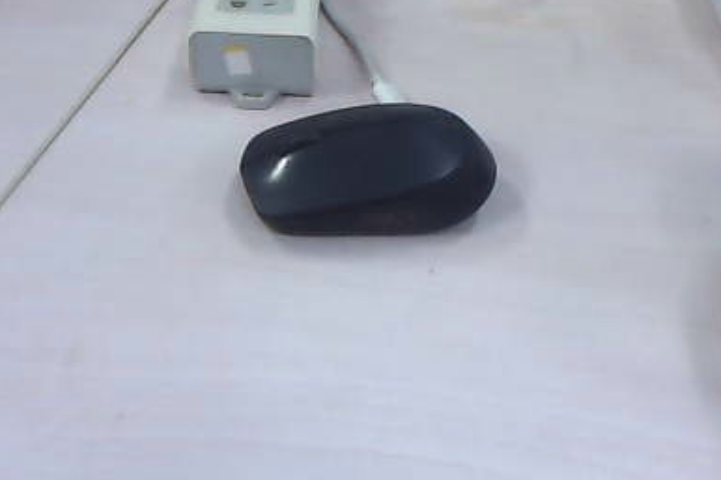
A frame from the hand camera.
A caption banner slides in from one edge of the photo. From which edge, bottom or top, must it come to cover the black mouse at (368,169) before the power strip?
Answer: Bottom
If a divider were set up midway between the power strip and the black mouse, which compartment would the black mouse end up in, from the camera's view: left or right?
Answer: Right
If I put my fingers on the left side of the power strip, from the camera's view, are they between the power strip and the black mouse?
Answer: No
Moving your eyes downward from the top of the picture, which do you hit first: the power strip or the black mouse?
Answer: The power strip
